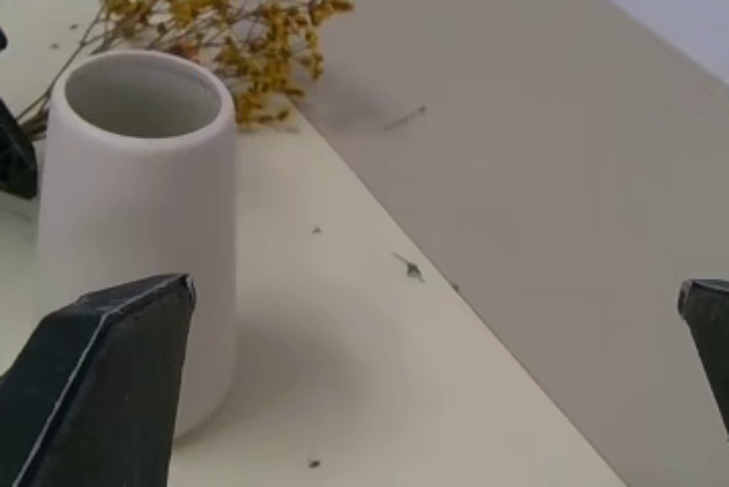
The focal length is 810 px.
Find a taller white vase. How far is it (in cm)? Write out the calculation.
Location: (137, 186)
Endpoints: (39, 243), (235, 243)
Size in pixels = 235 - 39 = 196 px
Actual size ~ 6.6 cm
Distance = focal length * actual size / size in pixels = 810 * 6.6 / 196 = 27.3 cm
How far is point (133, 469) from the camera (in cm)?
8.0
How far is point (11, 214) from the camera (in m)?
0.40
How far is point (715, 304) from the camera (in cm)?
9.6
